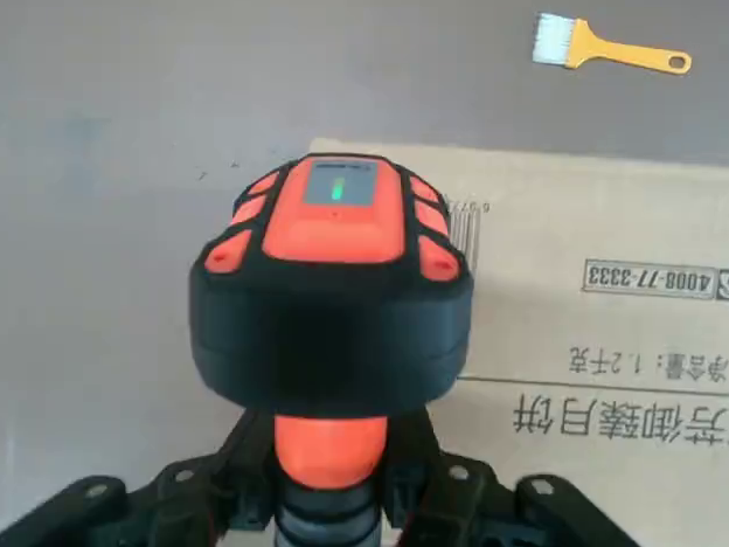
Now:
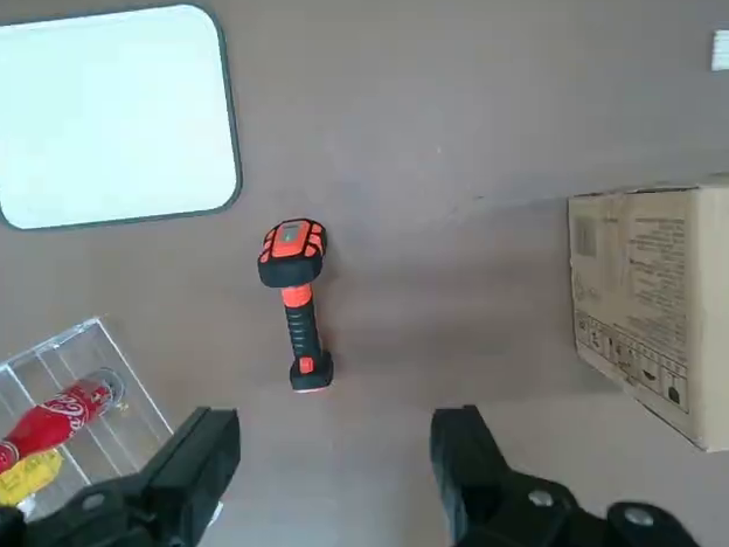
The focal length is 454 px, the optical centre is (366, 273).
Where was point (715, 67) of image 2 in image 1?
[539, 57]
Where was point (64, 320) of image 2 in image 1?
out of view
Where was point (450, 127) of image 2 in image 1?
[208, 70]
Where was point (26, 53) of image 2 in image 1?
out of view
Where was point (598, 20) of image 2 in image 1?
out of view
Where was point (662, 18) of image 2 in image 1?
out of view
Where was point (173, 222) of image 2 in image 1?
out of view
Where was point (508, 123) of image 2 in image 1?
[281, 77]
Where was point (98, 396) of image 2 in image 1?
out of view
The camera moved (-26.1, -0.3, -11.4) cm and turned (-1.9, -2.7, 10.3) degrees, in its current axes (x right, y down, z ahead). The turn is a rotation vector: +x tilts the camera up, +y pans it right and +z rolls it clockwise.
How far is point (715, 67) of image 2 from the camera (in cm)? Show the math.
Match in image 1: (539, 57)
Lens distortion: small
With the camera's turn undone = (539, 57) rotated by (1.9, 2.7, -10.3) degrees = (523, 4)
Shift in x = 523 − 715 = -192 px
Pixels from centre = 523 − 366 = 157 px
Depth = (focal length × move right − pixels from centre × move ahead) ÷ shift = (454 × (-26.1) − 157 × (-11.4)) ÷ (-192) = (-11849.4 − (-1789.8)) ÷ (-192) = -10059.6 ÷ (-192) = 52.4 cm
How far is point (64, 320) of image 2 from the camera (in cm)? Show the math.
Match in image 1: out of view, so can't triangulate
Depth ≈ 58.7 cm
